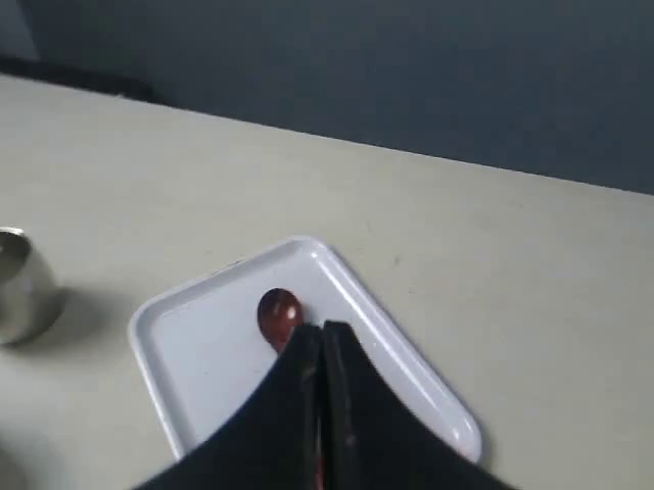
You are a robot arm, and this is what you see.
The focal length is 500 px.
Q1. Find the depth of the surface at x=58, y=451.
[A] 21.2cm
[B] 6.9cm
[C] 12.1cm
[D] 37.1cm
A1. D

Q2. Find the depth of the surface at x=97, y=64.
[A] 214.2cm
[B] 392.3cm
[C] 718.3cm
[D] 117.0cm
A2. D

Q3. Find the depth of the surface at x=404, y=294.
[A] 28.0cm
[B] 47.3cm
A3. B

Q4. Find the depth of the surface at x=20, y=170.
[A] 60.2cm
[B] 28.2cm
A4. A

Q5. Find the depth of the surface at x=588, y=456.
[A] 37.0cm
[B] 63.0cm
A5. A

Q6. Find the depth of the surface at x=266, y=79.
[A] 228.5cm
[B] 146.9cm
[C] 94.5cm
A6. C

